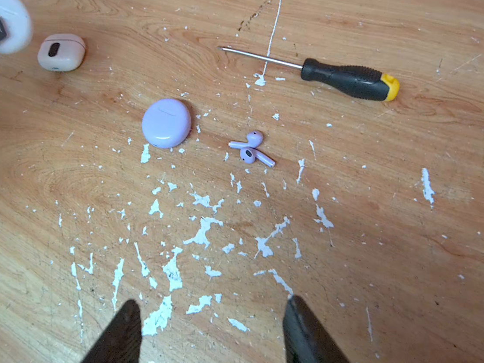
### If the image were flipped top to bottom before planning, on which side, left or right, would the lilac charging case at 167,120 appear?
Left

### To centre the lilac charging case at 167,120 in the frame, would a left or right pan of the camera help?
Left

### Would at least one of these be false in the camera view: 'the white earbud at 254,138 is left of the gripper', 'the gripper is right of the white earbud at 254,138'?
Yes

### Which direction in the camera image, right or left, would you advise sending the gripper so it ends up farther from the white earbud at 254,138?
Left

